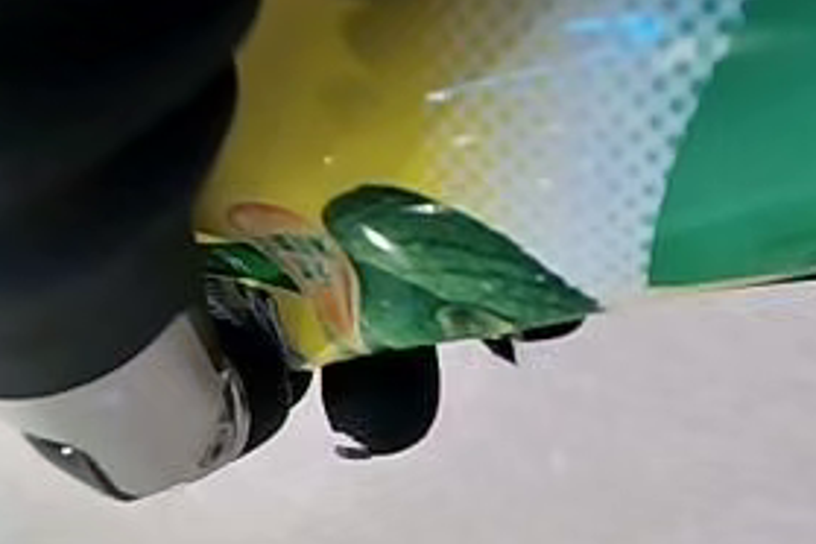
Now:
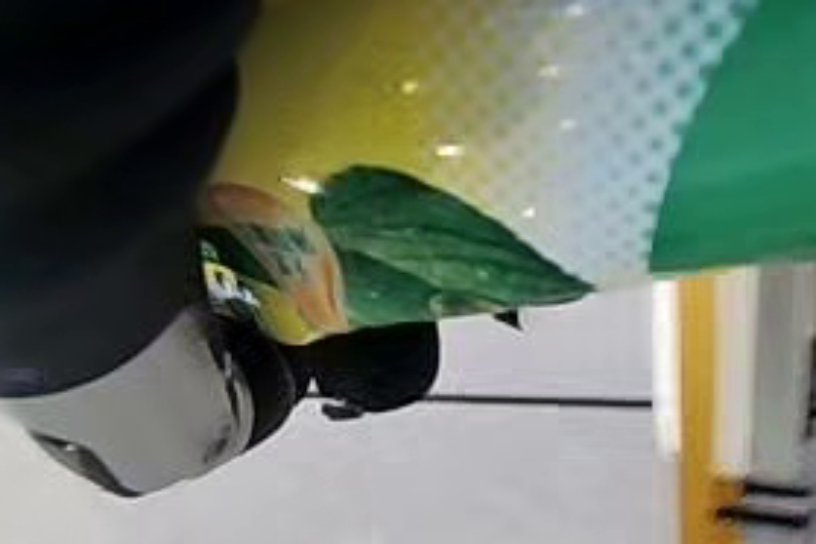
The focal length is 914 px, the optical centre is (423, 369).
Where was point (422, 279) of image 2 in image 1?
on the gripper
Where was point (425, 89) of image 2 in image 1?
moved
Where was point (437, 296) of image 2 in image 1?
on the gripper
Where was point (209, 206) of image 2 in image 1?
on the gripper
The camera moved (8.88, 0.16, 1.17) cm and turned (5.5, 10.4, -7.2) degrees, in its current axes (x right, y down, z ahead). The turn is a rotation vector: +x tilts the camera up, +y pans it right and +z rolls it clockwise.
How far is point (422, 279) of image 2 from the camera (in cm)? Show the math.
Same point in image 1: it moves with the camera, so can't triangulate
Depth by eye ≈ 10.6 cm
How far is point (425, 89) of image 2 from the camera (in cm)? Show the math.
Same point in image 1: it moved, so can't triangulate
Depth by eye ≈ 10.8 cm
